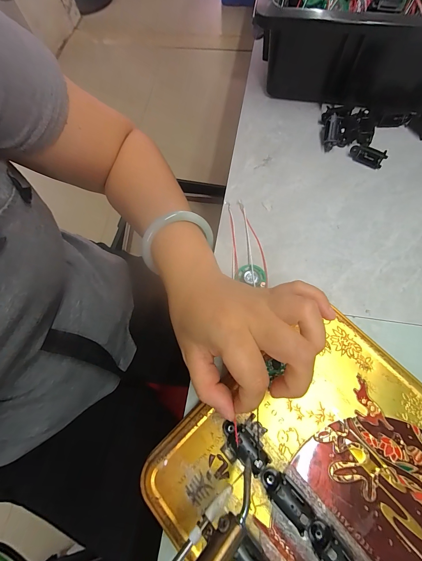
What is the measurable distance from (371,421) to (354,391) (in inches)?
0.84

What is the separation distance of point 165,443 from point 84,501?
10.78 inches

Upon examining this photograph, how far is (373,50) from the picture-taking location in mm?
240

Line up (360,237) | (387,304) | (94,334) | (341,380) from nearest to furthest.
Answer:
(341,380), (387,304), (360,237), (94,334)

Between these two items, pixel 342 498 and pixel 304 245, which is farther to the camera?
pixel 304 245

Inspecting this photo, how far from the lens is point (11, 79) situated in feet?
0.56

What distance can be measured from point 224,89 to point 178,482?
2217 mm

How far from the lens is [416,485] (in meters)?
0.17

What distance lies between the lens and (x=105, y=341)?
0.34 m

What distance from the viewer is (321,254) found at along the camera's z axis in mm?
245

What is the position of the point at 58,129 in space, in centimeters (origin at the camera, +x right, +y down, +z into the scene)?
(-11.7, -11.9, 21.2)

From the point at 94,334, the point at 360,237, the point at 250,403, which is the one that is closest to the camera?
the point at 250,403

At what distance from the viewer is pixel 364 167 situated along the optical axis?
275 millimetres

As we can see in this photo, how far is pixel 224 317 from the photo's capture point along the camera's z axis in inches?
6.22

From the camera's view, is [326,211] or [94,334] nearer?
[326,211]

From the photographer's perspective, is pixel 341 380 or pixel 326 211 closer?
pixel 341 380

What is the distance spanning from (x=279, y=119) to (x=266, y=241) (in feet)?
0.56

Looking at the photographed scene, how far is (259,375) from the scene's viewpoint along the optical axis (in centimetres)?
15.3

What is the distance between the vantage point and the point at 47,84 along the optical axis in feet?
0.64

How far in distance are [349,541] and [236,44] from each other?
2187 mm

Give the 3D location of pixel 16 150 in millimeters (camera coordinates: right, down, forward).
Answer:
(-142, -97, 204)

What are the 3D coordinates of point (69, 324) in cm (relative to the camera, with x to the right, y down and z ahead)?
(-15.8, 4.9, 31.7)

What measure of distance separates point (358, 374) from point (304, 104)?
1.026ft
